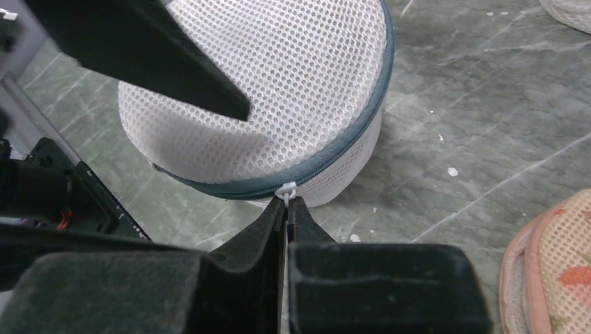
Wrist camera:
How far into the scene is the spot at (401, 58), counting from the camera (millimetres)?
277 mm
I'd like to know the distance between the spot at (159, 131) and the spot at (401, 58). Give it in millimetres.
224 mm
Range to the spot at (542, 23) (millimetres)?
243 mm
the depth at the spot at (305, 170) (millimetres)?
136 mm
What depth does the camera see the spot at (115, 105) at (millimetres)?
397 mm
Please report the distance between the lens and the spot at (159, 131). Give it in millimetres.
142 mm
How far does the camera sit from the spot at (454, 301) (millimetres)?
30 mm
What is the depth value of the spot at (247, 63) (millimetres)?
145 mm
